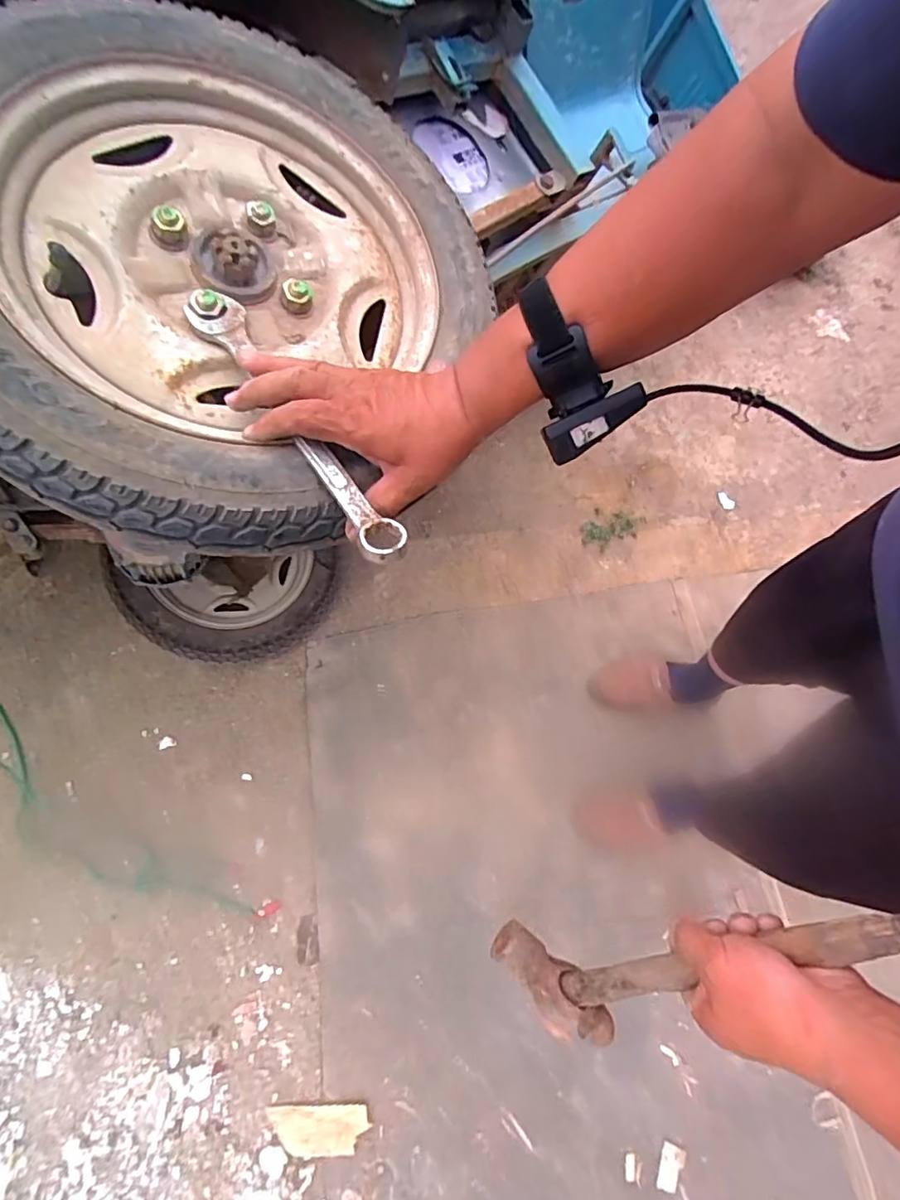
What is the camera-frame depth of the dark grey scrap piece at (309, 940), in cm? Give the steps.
Edges: (307, 914), (307, 967)
Physical size across the view ≈ 9.0 cm
Apparent size = 967 - 914 = 53 px
Focal length ≈ 550 px
Depth = focal length × physical size / apparent size = 550 × 9.0 / 53 = 93.4 cm
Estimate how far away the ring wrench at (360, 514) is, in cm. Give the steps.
Edges: (196, 289), (399, 557)
Physical size across the view ≈ 23.3 cm
Apparent size = √((399 - 196)² + (557 - 289)²) = 336 px
Depth = focal length × physical size / apparent size = 550 × 23.3 / 336 = 38.1 cm
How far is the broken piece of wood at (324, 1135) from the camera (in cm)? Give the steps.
Edges: (272, 1130), (370, 1127)
Physical size across the view ≈ 15.0 cm
Apparent size = √((370 - 272)² + (1130 - 1127)²) = 98 px
Depth = focal length × physical size / apparent size = 550 × 15.0 / 98 = 84.2 cm
